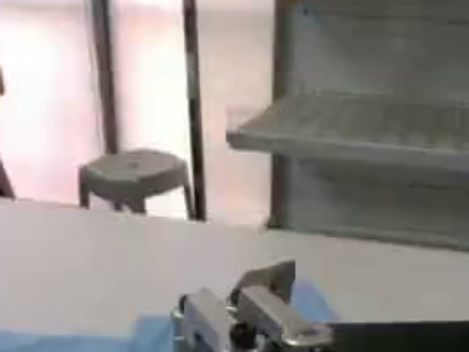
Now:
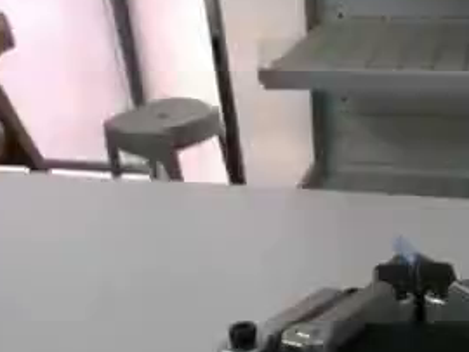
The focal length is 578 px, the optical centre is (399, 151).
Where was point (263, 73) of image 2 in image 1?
[230, 135]
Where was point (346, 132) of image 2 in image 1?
[301, 192]
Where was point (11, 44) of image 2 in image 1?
[1, 91]
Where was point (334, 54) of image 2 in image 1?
[294, 123]
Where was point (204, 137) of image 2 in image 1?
[170, 187]
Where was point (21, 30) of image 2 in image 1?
[11, 79]
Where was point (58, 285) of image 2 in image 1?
[73, 275]
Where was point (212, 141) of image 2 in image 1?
[178, 191]
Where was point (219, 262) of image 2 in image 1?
[187, 267]
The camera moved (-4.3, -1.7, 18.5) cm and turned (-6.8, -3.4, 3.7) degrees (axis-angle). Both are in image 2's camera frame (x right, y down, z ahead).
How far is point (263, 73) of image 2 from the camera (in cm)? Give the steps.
Match in image 1: (230, 135)
Lens distortion: small
With the camera's turn undone = (230, 135) rotated by (6.8, 3.4, -3.7) degrees = (262, 76)
Parallax in y = 76 - 73 = 3 px, too small to triangulate
Estimated depth ≈ 102.1 cm
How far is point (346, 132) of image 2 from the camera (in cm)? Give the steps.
Match in image 1: (301, 192)
Lens distortion: small
With the camera's turn undone = (301, 192) rotated by (6.8, 3.4, -3.7) degrees = (337, 128)
Parallax in x = 337 - 346 = -9 px, too small to triangulate
Estimated depth ≈ 141.9 cm
